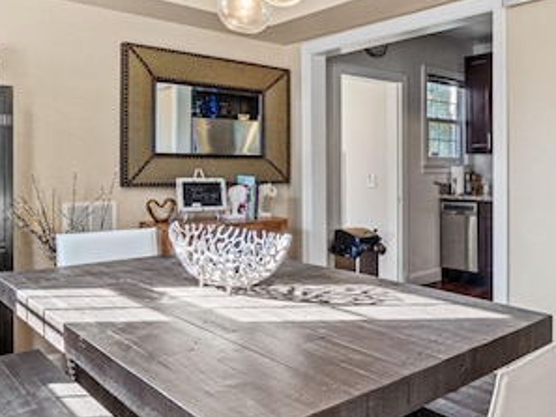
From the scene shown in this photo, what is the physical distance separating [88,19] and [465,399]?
10.1 ft

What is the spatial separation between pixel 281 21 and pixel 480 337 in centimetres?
294

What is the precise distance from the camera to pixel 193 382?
1136 mm

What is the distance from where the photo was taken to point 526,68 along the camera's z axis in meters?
2.61

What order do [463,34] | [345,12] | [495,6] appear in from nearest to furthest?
[495,6] → [345,12] → [463,34]

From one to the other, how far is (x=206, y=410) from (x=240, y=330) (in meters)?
0.48

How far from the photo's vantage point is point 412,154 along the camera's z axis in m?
5.21

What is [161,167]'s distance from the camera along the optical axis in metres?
3.85

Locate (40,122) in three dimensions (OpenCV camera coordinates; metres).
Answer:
(-1.29, -0.50, 3.44)

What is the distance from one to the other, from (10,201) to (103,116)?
842 millimetres

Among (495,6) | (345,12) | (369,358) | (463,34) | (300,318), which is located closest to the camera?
(369,358)

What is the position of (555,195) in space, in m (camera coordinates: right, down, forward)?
(1.39, -0.06, 2.52)

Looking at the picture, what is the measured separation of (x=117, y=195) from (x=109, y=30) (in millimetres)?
1017

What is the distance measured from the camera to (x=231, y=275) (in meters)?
1.89

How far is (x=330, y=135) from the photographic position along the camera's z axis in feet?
14.9

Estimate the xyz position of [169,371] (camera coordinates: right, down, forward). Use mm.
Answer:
(-205, 330, 1204)

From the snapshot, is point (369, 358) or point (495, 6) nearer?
point (369, 358)

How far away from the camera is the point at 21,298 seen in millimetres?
2030

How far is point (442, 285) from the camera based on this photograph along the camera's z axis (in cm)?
532

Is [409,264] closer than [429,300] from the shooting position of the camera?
No

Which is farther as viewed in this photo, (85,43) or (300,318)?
(85,43)

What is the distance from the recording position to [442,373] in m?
1.14

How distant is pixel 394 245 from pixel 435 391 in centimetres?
412
